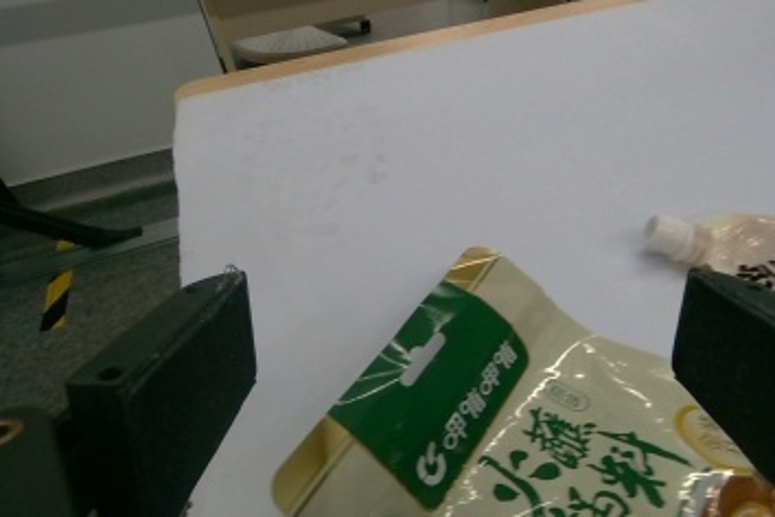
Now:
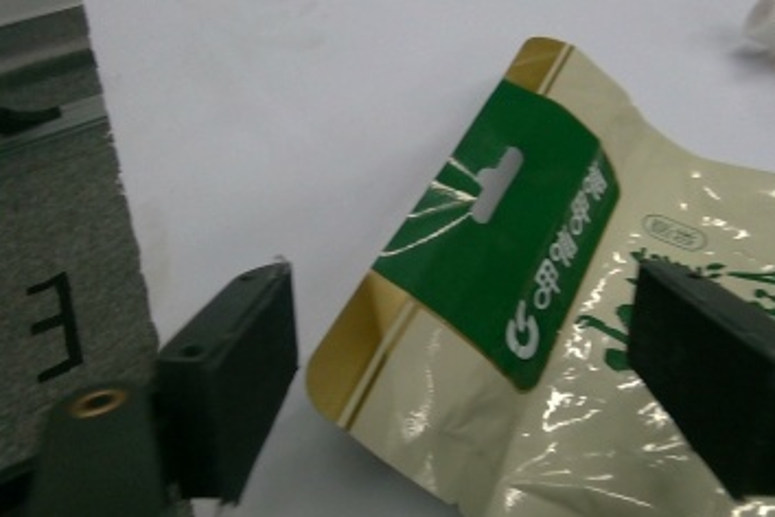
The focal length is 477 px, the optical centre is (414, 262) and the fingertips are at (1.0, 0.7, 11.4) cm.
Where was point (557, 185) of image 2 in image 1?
[469, 360]
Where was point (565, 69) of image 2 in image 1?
[492, 271]
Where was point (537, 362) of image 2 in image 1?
[442, 488]
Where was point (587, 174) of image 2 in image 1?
[498, 350]
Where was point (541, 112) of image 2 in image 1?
[466, 306]
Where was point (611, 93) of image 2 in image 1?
[528, 288]
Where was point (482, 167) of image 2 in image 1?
[414, 346]
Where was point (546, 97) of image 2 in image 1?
[472, 294]
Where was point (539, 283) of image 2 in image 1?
[448, 430]
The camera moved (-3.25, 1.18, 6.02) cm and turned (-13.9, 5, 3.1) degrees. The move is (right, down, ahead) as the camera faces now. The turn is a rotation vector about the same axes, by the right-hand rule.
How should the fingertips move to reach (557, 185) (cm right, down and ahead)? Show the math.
In image 1: (469, 360)
Lens distortion: small
Without the rotation = (469, 360) rotated by (13.9, -5, -3.1) degrees = (428, 241)
Shift in x = 428 − 557 = -129 px
Pixels from centre = 428 − 414 = 14 px
Depth = (focal length × move right − pixels from centre × move ahead) / shift = (477 × (-3.25) − 14 × 6.02) / (-129) = (-1550.25 − 84.28) / (-129) = -1634.53 / (-129) = 12.7 cm
Right of the camera = (x − centre x) × depth / focal length = (557 − 414) × 12.7 / 477 = 3.8 cm
Down from the camera = (y − centre y) × depth / focal length = (185 − 262) × 12.7 / 477 = -2.1 cm
From the fingertips = (right, down, depth) − fingertips = (3.8, -2.1, 12.7) − (1.0, 0.7, 11.4) = (2.8, -2.8, 1.3) cm
Is that point where the fingertips would close? no
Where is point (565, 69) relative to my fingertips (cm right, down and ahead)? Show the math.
In image 1: (492, 271)
Lens distortion: small
Without the rotation = (492, 271) rotated by (13.9, -5, -3.1) degrees = (448, 151)
Shift in x = 448 − 565 = -117 px
Pixels from centre = 448 − 414 = 34 px
Depth = (focal length × move right − pixels from centre × move ahead) / shift = (477 × (-3.25) − 34 × 6.02) / (-117) = (-1550.25 − 204.68) / (-117) = -1754.93 / (-117) = 15.0 cm
Right of the camera = (x − centre x) × depth / focal length = (565 − 414) × 15.0 / 477 = 4.7 cm
Down from the camera = (y − centre y) × depth / focal length = (69 − 262) × 15.0 / 477 = -6.1 cm
From the fingertips = (right, down, depth) − fingertips = (4.7, -6.1, 15.0) − (1.0, 0.7, 11.4) = (3.7, -6.8, 3.6) cm
Is that point where the fingertips would close? no
